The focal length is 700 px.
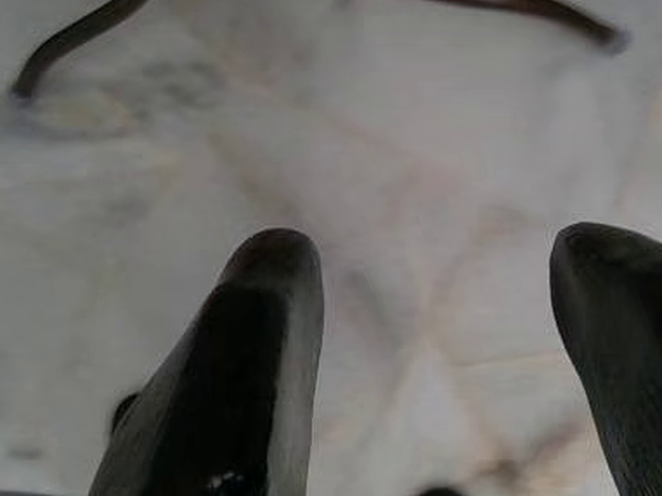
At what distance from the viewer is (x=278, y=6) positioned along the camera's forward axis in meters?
0.777

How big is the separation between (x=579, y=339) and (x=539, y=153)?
2.058ft

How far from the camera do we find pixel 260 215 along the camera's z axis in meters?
0.721

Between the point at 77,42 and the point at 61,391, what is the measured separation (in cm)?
34.7

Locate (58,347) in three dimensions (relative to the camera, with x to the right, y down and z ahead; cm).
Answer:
(-27.9, 10.1, 73.9)

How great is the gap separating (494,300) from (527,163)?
0.141m

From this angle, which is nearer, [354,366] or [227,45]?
[354,366]

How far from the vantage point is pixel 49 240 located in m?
0.773

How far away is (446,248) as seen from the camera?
68.2 cm

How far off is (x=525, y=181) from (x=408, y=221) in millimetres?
123

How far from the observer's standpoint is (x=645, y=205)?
0.659 meters

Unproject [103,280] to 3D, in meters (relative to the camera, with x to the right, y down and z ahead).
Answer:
(-0.237, 0.033, 0.745)

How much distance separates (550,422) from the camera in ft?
2.076

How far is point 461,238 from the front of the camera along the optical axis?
68.1 cm

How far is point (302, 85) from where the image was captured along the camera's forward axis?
29.59 inches

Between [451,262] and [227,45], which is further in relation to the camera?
[227,45]

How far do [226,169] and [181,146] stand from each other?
6.0cm

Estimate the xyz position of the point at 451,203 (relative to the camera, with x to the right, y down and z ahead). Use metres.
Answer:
(0.120, -0.044, 0.690)

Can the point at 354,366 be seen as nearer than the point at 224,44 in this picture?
Yes

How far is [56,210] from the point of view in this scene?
2.556 ft

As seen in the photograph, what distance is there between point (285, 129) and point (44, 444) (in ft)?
1.294
